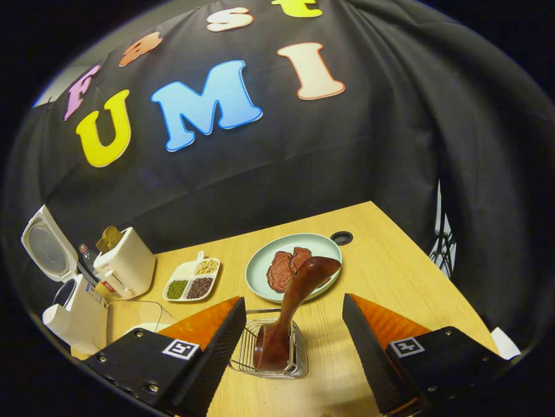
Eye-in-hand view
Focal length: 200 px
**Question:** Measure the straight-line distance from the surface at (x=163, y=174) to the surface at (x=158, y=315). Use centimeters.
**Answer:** 50.5

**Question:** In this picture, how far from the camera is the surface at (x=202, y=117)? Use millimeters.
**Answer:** 557

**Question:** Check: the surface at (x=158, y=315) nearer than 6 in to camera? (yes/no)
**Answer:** No

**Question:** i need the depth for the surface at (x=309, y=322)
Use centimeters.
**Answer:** 25.6

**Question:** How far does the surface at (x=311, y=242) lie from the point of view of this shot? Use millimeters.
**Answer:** 424

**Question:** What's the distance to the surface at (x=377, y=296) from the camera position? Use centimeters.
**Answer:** 25.8

